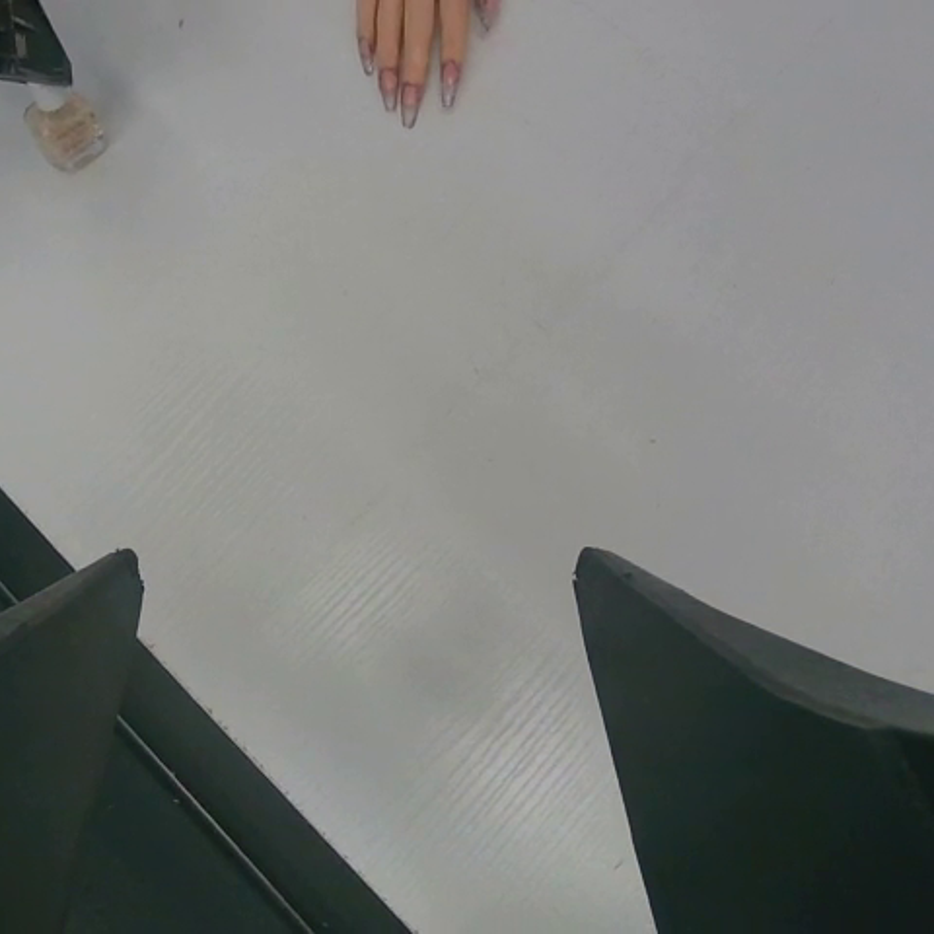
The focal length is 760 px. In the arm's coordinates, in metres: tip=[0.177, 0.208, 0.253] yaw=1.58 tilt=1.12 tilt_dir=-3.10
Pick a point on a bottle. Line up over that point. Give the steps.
Bottle: pixel (65, 127)
Where the gripper would land: (390, 624)
Offset right in the picture ≈ -0.184 m
Offset up in the picture ≈ 0.280 m
Picture right, in the arm's axes = (cos(yaw), sin(yaw)) = (cos(1.58), sin(1.58)) = (-0.009, 1.000)
Picture up, in the arm's axes = (-sin(yaw), cos(yaw)) = (-1.000, -0.009)
Move = offset right · picture right + offset up · picture up = -0.184 · (-0.009, 1.000) + 0.280 · (-1.000, -0.009) = (-0.278, -0.187) m
New position = tip + move = (0.177, 0.208) + (-0.278, -0.187) = (-0.101, 0.021) m
Length of the move = √((-0.278)² + (-0.187)²) = 0.335 m
Lined up before moving (within 0.02 m)? 0.335 ≥ 0.02, so no
